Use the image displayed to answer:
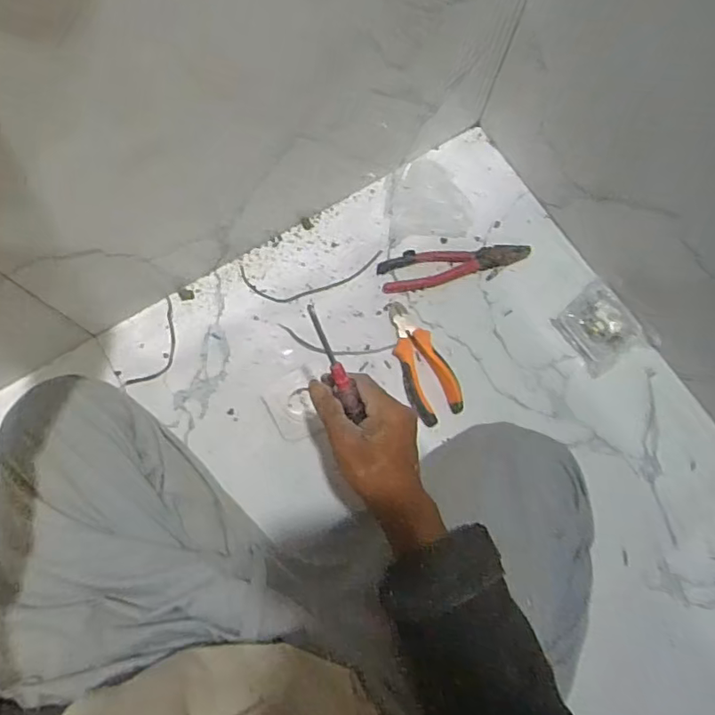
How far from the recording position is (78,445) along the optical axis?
20.68 inches

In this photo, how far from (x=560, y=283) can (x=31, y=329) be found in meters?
0.655

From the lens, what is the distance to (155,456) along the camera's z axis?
56.0cm

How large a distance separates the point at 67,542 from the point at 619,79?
0.745 metres

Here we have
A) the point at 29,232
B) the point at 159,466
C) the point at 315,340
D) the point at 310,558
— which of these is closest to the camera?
the point at 29,232

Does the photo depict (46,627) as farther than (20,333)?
No

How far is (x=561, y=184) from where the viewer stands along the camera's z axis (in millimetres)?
730

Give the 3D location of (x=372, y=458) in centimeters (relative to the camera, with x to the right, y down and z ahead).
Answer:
(1.2, 8.2, 46.2)

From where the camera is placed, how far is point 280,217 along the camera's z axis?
71.7cm

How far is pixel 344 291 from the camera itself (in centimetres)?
72.3

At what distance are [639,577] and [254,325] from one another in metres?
0.592

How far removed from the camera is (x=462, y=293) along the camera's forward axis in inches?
28.66

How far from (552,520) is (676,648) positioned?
1.138 ft

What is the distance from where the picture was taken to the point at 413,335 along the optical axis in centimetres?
69.4

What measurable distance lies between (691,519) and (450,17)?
74.2 cm

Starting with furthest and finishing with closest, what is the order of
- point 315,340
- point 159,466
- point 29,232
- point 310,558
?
point 315,340 → point 310,558 → point 159,466 → point 29,232

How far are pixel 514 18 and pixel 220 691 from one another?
2.236ft

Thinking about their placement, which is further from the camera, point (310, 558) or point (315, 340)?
point (315, 340)

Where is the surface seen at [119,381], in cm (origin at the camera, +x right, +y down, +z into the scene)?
(-28.3, 2.9, 67.6)

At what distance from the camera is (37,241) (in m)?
0.485

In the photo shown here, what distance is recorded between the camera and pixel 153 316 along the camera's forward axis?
2.296 feet

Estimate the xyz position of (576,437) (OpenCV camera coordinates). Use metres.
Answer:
(0.263, 0.097, 0.683)

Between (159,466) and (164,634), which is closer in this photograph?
(164,634)
